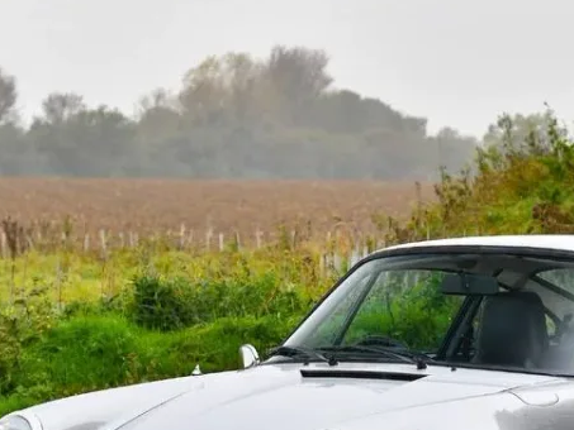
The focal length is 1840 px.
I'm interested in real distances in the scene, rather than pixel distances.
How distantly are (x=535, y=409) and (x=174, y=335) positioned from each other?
9952mm

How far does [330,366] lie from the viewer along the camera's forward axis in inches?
280

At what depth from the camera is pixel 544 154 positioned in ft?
82.9

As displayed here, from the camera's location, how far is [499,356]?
692 cm

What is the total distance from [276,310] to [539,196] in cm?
730

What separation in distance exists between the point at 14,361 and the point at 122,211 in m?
52.0

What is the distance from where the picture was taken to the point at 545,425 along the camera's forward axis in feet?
21.1

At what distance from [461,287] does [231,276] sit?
38.4 feet

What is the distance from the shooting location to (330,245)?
71.3 feet

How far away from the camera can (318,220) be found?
167ft

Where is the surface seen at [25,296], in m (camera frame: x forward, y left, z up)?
(18.70, 2.61, -0.83)

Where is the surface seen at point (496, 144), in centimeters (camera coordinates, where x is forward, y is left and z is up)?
(2771, -315, 106)

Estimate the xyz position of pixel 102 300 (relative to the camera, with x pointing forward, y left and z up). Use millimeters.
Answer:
(17840, 1769, -824)

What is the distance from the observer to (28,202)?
2947 inches

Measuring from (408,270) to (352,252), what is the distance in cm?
1345

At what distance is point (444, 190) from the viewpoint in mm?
25087

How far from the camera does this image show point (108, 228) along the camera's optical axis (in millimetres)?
43596
